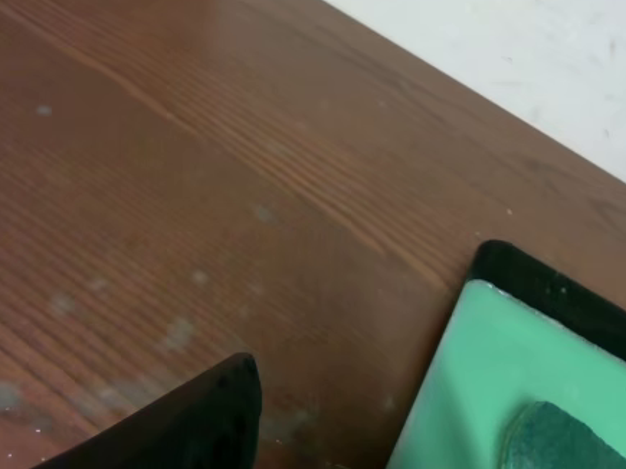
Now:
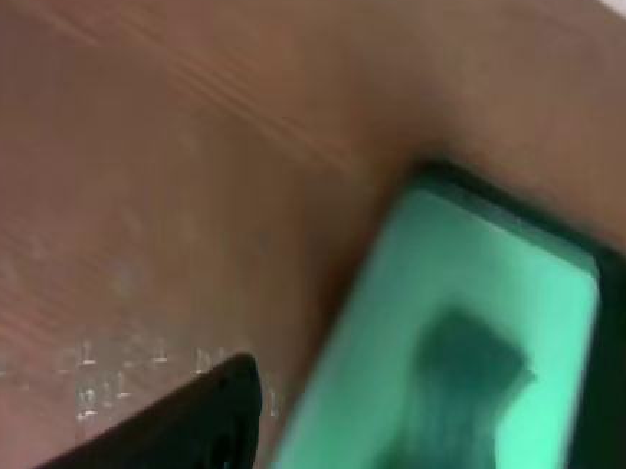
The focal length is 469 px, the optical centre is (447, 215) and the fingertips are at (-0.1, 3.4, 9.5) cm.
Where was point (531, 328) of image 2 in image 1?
[608, 426]
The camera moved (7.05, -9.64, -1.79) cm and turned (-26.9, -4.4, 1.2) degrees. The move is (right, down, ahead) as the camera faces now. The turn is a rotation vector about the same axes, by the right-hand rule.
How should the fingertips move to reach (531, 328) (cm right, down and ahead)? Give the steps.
Same point in image 1: (608, 426)
Lens distortion: small
Without the rotation = (608, 426) rotated by (26.9, 4.4, -1.2) degrees = (636, 192)
Parallax in y = 192 − 328 = -136 px
Pixels from centre = 192 − 215 = -23 px
Depth = (focal length × move down − pixels from centre × move ahead) / parallax = (469 × (-9.64) − (-23) × (-1.79)) / (-136) = (-4521.16 − 41.17) / (-136) = -4562.33 / (-136) = 33.5 cm
Right of the camera = (x − centre x) × depth / focal length = (531 − 447) × 33.5 / 469 = 6.0 cm
Down from the camera = (y − centre y) × depth / focal length = (328 − 215) × 33.5 / 469 = 8.1 cm
From the fingertips = (right, down, depth) − fingertips = (6.0, 8.1, 33.5) − (-0.1, 3.4, 9.5) = (6.1, 4.7, 24.0) cm
Between the fingers? no
